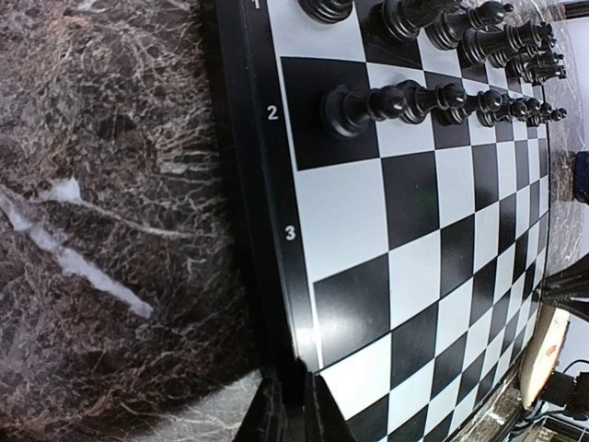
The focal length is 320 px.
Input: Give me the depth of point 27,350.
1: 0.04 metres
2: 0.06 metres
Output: 2
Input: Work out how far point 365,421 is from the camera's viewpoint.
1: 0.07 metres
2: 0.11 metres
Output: 2
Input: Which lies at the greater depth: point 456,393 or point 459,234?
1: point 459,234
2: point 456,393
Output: 2
